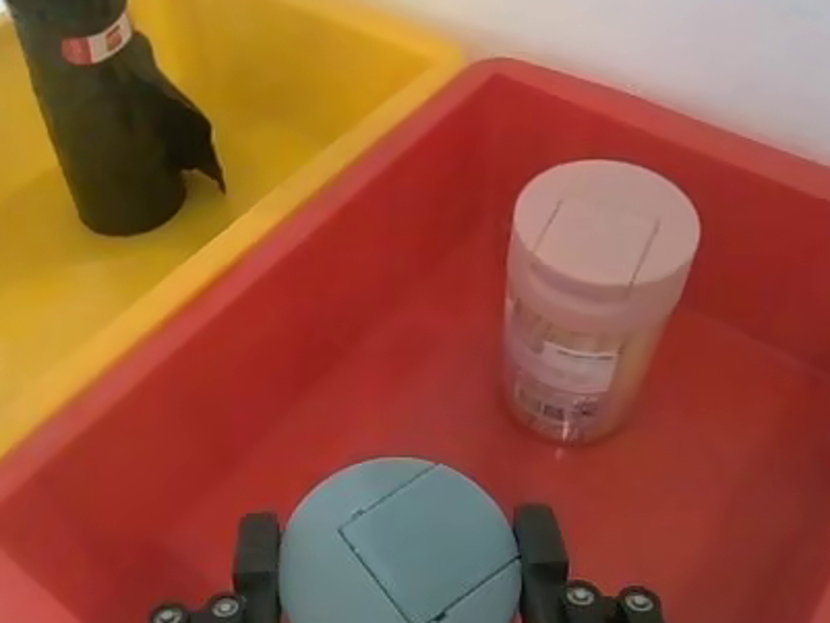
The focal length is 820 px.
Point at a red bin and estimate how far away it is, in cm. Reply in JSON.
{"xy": [321, 282], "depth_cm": 25.9}
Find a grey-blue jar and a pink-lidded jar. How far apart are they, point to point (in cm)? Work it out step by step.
Grey-blue jar: at (392, 595), depth ≈ 15.7 cm
Pink-lidded jar: at (595, 290), depth ≈ 21.0 cm
Difference in the image plane ≈ 8.3 cm
Depth difference = 21.0 - 15.7 = 5.3 cm
Straight-line distance = sqrt(difference in the image plane^2 + depth difference^2) = sqrt(8.3^2 + 5.3^2) = 9.8 cm
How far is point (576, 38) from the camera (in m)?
0.29
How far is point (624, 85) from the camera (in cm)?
29.5
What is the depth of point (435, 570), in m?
0.16
